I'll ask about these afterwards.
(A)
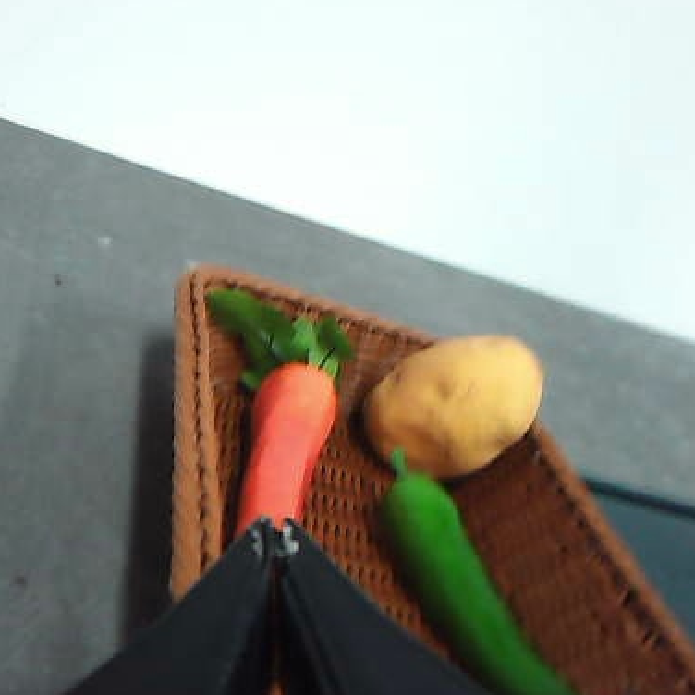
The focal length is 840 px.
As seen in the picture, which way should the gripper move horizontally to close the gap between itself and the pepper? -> right
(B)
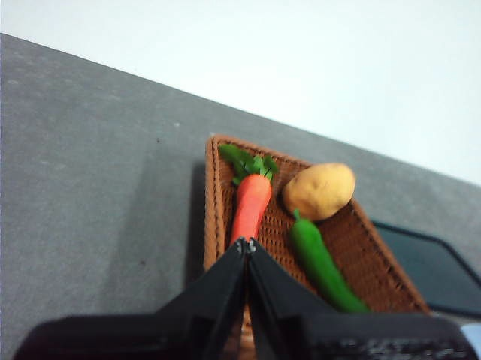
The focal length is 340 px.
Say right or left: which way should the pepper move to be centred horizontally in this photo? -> left
